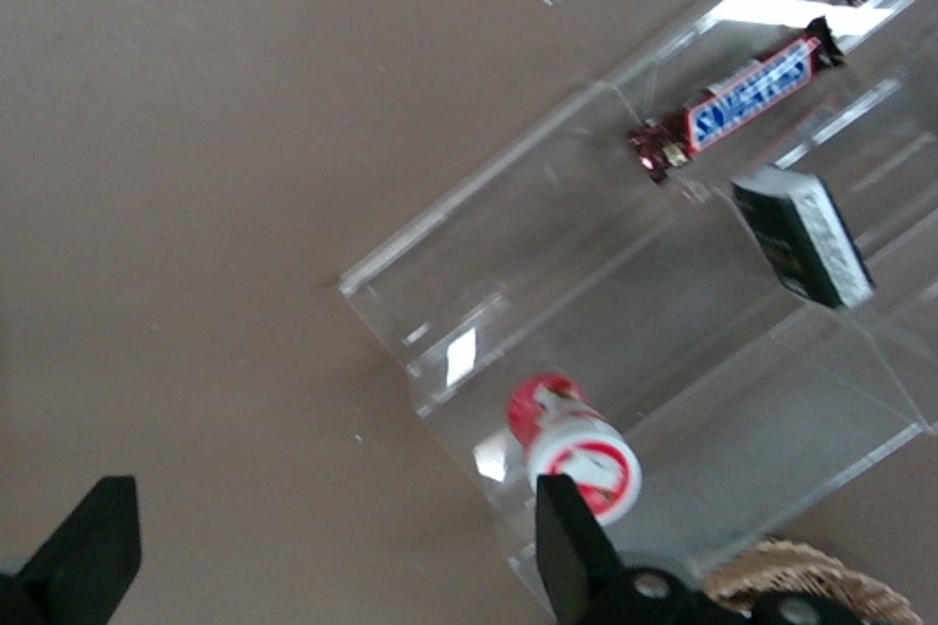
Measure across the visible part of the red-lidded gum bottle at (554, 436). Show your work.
Physical size ~ 9.4 cm
Opposite edges: (514, 391), (624, 515)
Size in pixels = sqrt((624 - 514)**2 + (515 - 391)**2) = 166 px
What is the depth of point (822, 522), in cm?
54.3
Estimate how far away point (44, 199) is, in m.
0.48
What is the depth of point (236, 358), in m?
0.51
